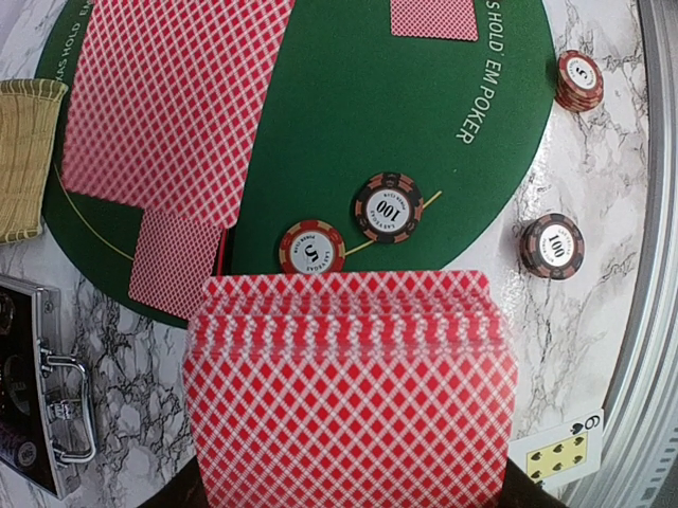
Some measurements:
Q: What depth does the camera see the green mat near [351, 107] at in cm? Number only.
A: 22.1
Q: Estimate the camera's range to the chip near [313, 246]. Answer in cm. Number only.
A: 21.4
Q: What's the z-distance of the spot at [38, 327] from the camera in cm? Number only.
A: 21.0
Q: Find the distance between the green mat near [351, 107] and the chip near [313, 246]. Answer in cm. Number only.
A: 9.5
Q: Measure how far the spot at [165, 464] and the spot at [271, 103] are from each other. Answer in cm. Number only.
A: 29.1
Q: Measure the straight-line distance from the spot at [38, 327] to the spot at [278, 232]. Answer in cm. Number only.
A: 21.6
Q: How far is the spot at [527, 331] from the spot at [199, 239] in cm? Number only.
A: 22.5
